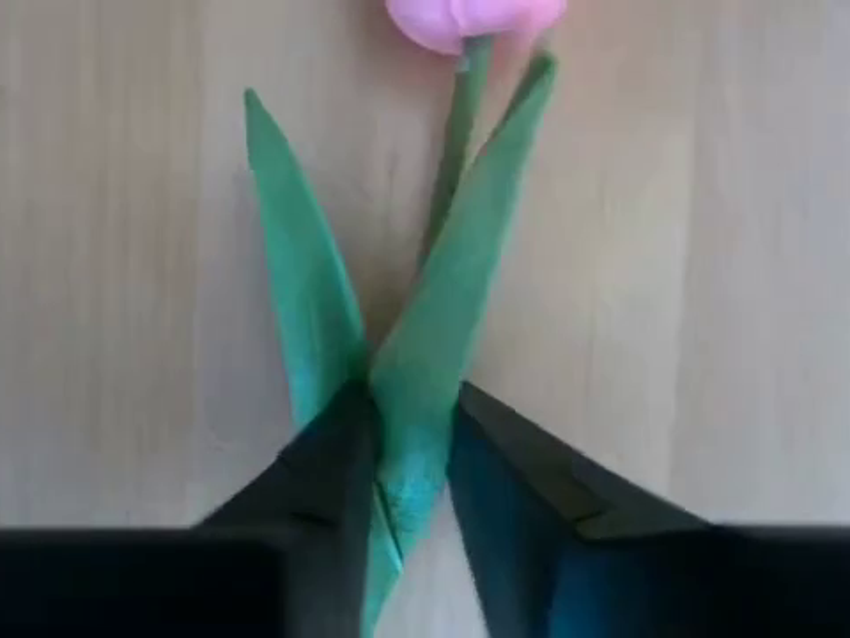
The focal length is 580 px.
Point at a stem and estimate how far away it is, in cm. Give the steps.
Location: (473, 70)
Edge pixels: (426, 258), (481, 36)
Span in the image = sqrt((481 - 426)**2 + (258 - 36)**2) = 229 px
Actual span ~ 4.0 cm
Depth = focal length * actual span / span in the image = 580 * 4.0 / 229 = 10.1 cm
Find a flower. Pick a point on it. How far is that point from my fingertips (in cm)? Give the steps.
Where the fingertips would meet: at (396, 413), depth ~ 10.9 cm
Flower: at (434, 32), depth ~ 9.7 cm
Ahead = object depth - fingertip depth = 9.7 - 10.9 = -1.2 cm
Right of the fingertips ~ 0.5 cm
Down from the fingertips ~ -6.6 cm
Straight-line distance = sqrt(ahead**2 + right**2 + down**2) = sqrt((-1.2)**2 + 0.5**2 + (-6.6)**2) = 6.7 cm
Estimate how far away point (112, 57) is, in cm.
10.1
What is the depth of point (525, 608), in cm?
7.2
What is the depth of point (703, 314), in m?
0.107
